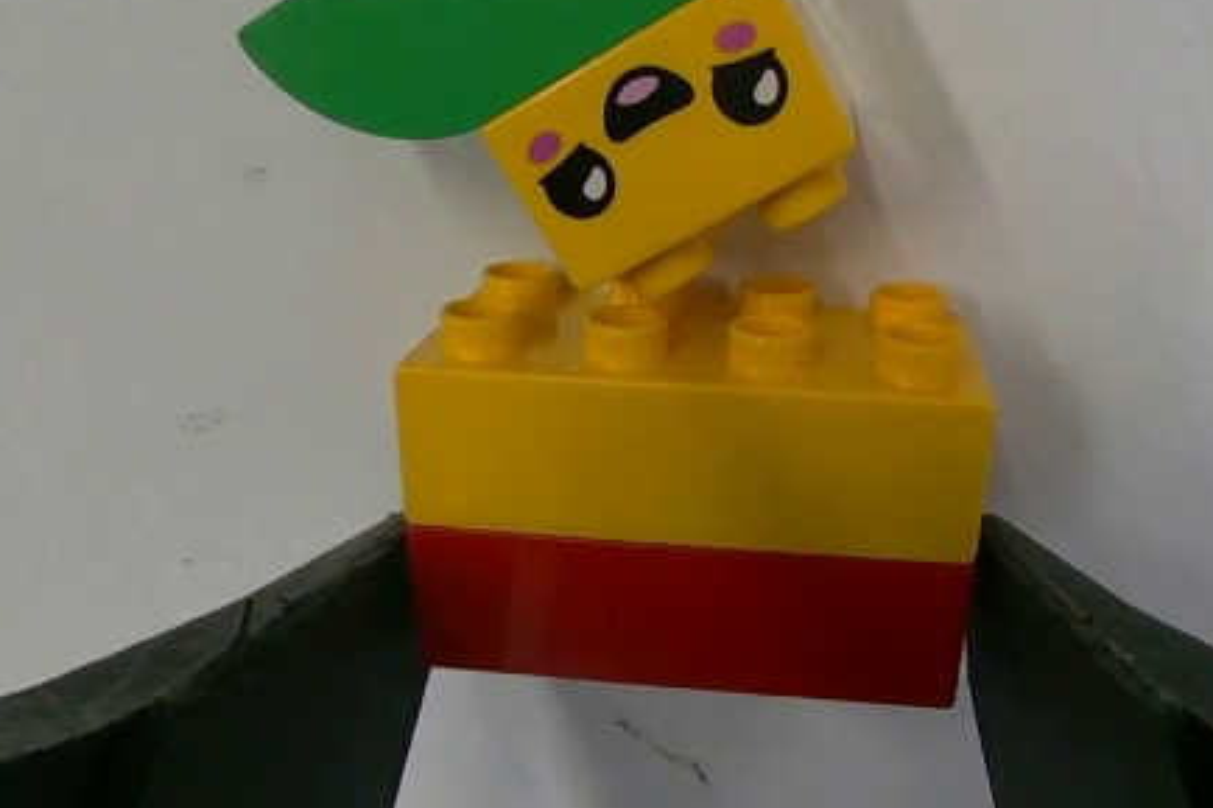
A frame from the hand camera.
**From the sad-face block seen at column 658, row 127, is the yellow brick seen at column 694, row 457 down or up in the frame?**
down

**Which vertical direction in the frame gets the red brick seen at column 691, row 616 over to the sad-face block seen at column 658, row 127?**
up

